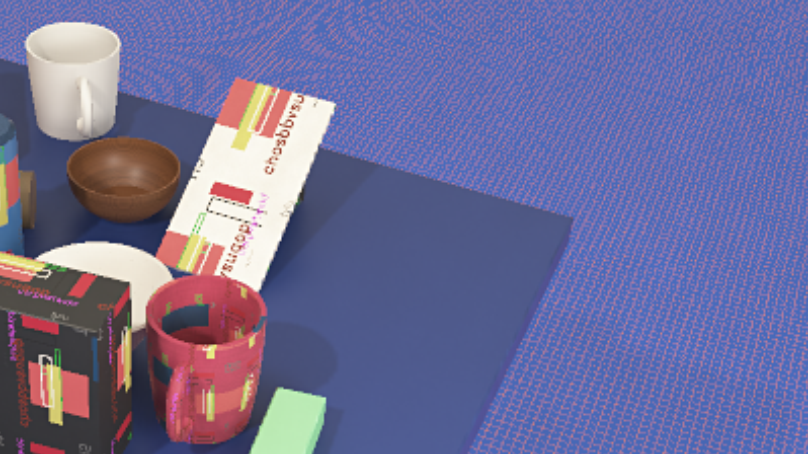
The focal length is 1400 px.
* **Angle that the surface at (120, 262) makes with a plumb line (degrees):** 29
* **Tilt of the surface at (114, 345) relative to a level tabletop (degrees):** 90
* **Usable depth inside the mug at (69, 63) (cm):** 7.2
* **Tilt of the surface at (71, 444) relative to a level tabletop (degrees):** 90
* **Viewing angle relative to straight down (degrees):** 56
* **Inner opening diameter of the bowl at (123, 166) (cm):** 8.8
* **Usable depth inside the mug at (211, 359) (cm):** 8.5
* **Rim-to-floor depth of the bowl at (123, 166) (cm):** 3.6
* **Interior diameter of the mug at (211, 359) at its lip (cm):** 7.2
